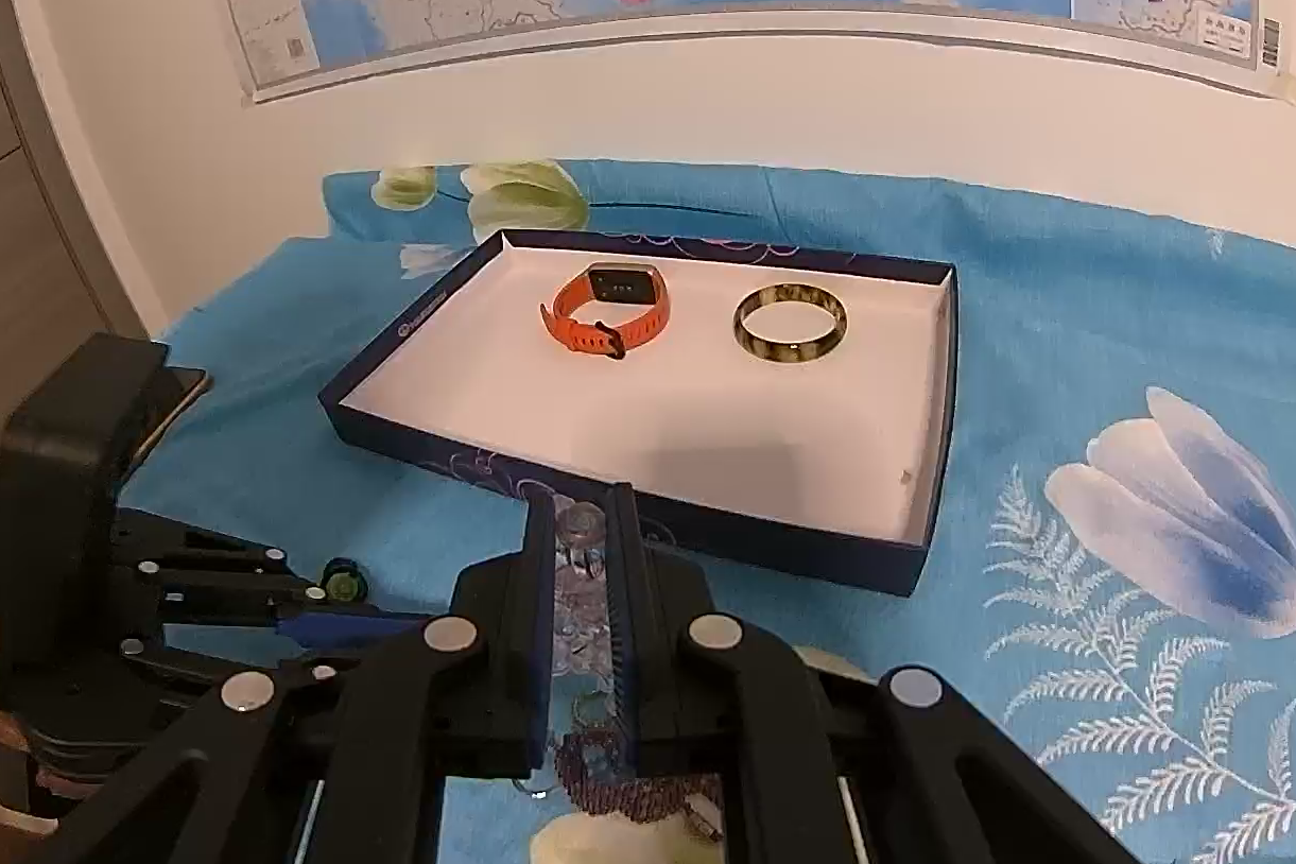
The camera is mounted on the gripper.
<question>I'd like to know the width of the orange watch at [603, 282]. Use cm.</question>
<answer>Just about 7.0 centimeters.</answer>
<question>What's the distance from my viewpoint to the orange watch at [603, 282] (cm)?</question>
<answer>The depth is 38.6 centimeters.</answer>
